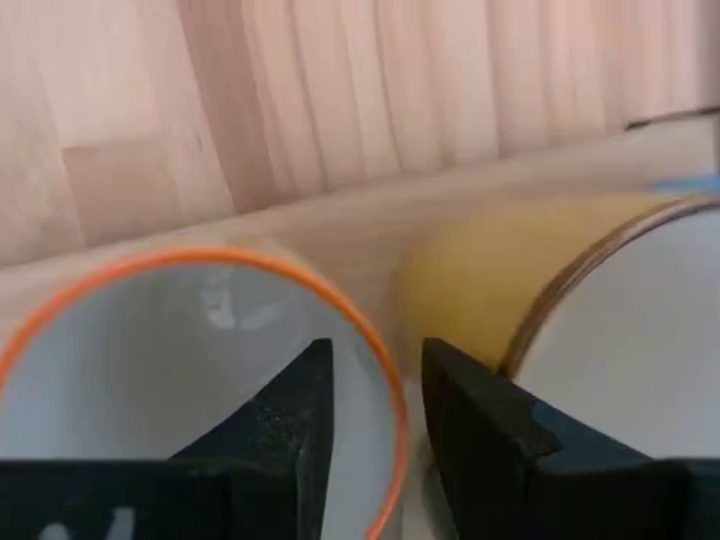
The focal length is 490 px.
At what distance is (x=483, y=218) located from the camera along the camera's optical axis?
7.57 inches

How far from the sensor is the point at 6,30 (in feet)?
0.663

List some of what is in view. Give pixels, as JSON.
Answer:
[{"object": "yellow mug", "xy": [581, 302]}]

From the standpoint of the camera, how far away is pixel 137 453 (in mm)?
142

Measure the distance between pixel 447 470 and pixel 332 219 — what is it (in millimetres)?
128

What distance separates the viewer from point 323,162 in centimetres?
23.6

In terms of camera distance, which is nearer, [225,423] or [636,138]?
[225,423]

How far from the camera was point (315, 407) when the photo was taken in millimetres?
72

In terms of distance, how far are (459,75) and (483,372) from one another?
19.3 centimetres

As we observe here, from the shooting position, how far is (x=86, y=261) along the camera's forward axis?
0.185 meters

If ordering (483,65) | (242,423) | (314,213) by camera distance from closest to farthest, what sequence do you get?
1. (242,423)
2. (314,213)
3. (483,65)

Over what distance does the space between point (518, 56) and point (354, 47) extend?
8.2cm

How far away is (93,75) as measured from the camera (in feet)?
0.692

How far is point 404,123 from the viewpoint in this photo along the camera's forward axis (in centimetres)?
24.0

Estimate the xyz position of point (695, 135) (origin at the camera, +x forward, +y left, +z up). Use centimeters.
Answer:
(22.0, -14.8, 5.9)

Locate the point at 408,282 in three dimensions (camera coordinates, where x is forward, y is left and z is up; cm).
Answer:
(19.7, -1.9, -0.5)

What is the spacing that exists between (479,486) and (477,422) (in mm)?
10

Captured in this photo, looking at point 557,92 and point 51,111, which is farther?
point 557,92
